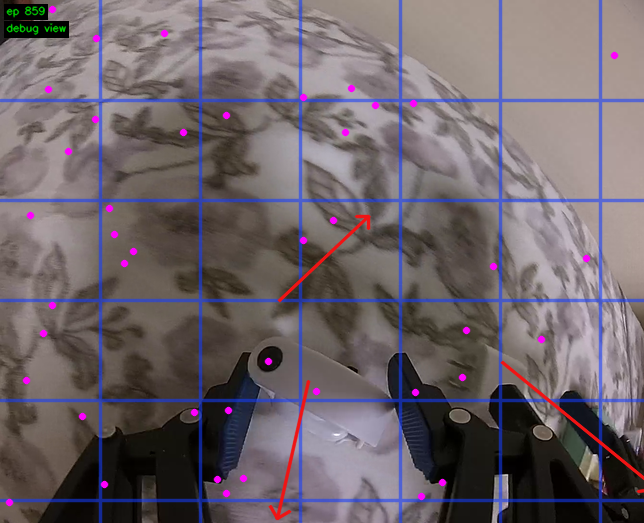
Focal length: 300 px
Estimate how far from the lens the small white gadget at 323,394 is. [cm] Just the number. 8.4
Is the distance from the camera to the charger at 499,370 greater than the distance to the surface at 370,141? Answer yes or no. no
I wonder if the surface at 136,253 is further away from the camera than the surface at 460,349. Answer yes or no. no
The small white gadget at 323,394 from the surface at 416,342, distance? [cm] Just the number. 8.8
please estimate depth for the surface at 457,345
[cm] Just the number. 16.2
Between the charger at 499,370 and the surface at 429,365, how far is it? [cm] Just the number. 4.1
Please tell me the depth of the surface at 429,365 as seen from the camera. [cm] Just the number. 15.2
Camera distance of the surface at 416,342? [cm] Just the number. 15.5
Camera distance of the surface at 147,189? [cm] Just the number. 14.1
